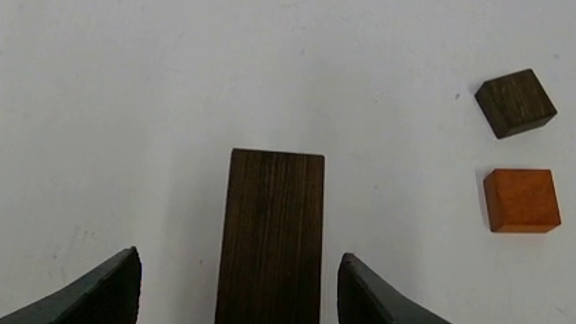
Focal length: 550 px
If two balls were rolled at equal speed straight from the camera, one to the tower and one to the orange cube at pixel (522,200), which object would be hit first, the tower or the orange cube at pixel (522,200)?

the tower

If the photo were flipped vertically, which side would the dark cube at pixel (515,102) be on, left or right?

right

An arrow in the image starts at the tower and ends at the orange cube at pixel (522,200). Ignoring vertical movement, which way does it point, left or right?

right

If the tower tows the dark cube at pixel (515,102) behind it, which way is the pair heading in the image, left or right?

left

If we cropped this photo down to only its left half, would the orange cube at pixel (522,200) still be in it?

no

